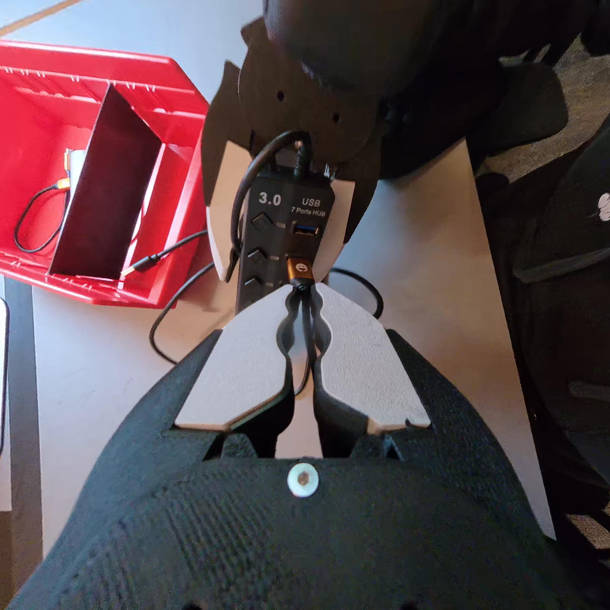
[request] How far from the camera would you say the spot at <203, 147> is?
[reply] Approx. 0.143 m.
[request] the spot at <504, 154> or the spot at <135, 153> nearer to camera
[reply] The spot at <135, 153>.
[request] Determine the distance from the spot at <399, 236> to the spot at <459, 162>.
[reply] Approx. 0.095 m.
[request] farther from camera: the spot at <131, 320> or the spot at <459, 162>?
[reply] The spot at <131, 320>.
